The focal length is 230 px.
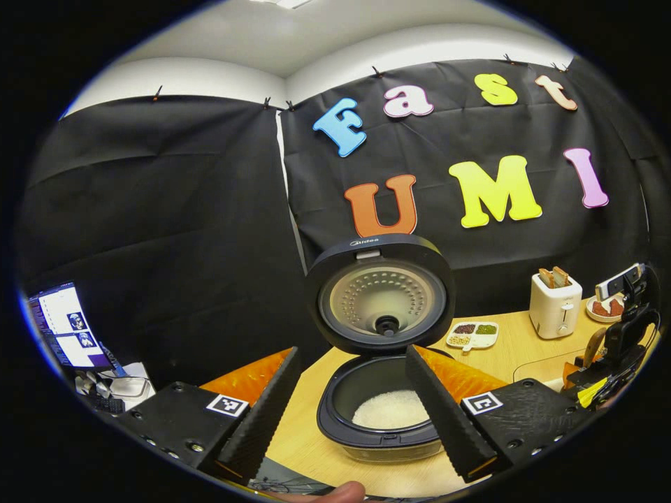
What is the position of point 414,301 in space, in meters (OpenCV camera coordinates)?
(0.113, 0.083, 0.301)

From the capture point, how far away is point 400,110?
0.759 meters

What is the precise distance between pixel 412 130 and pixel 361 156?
0.260 m

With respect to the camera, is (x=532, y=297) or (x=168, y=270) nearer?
(x=532, y=297)

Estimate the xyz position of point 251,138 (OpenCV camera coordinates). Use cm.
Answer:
(-41.8, -61.4, 89.6)

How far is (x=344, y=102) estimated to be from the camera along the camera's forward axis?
2.866 feet

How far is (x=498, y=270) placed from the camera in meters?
0.635

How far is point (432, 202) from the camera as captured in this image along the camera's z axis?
757 mm

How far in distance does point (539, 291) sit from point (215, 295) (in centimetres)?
105.1

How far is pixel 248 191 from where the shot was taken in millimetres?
899

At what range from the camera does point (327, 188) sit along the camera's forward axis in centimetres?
98.3

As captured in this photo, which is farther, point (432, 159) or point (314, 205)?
point (314, 205)

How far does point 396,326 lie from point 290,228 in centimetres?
84.8

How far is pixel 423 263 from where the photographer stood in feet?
0.811

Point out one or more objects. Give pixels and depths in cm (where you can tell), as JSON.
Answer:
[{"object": "rice cooker", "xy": [379, 418], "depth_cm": 26.8}, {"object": "laptop screen", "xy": [69, 325]}]

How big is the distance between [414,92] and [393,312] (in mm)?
1030

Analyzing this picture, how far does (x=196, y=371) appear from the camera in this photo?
62.1 centimetres

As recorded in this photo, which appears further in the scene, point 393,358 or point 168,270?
point 168,270
